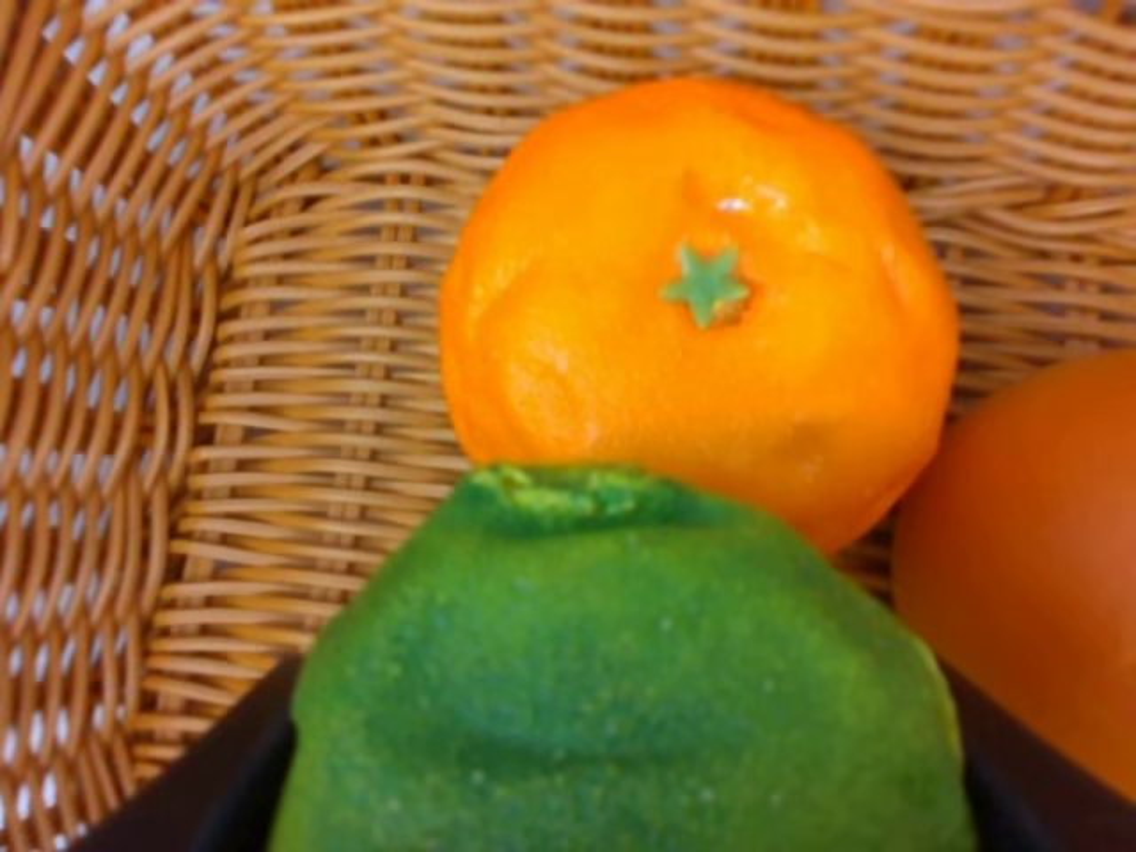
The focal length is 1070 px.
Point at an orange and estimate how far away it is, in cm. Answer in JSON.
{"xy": [696, 293], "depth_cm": 13.5}
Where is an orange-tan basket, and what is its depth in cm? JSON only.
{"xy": [242, 181], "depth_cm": 20.1}
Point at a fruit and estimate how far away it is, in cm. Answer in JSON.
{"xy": [1016, 536], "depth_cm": 14.5}
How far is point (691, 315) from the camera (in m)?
0.135
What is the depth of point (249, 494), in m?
0.197
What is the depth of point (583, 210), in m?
0.140
